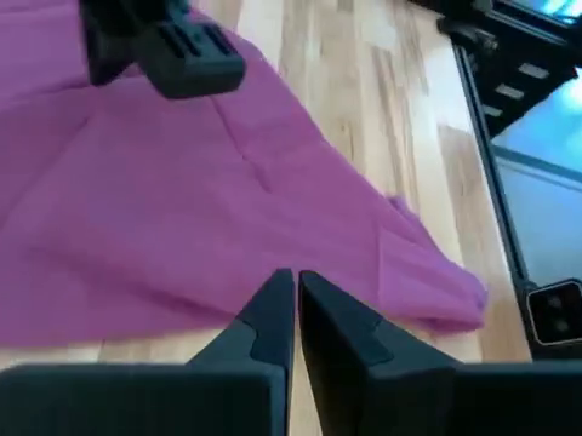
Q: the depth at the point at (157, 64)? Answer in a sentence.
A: That's 0.18 m.
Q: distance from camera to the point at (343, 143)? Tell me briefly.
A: Estimated at 0.36 m.
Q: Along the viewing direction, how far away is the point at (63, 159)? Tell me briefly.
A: 0.25 m or so.
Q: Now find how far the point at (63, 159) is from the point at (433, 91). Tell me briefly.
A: Straight line: 0.38 m.
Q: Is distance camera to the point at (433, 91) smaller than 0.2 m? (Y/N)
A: N
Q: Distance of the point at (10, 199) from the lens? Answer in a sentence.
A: It's about 0.23 m away.
